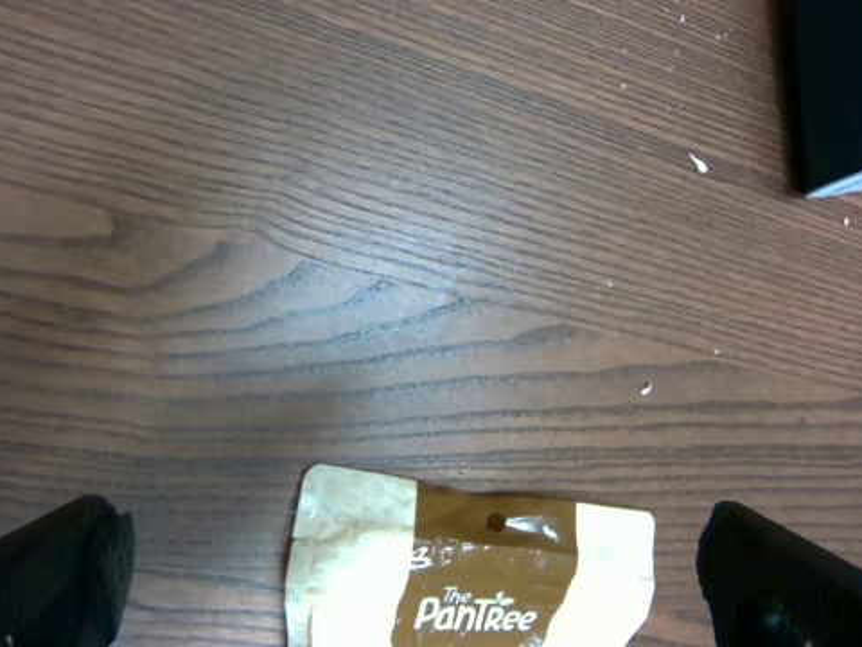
Question: In the image from the wrist camera, what shift lines the gripper up on the packet (m)?
Answer: Right: 0.012 metres, down: 0.104 metres.

Question: The packet: how far in front of the fingers, along the direction the hand points (m)?
Answer: 0.085 metres.

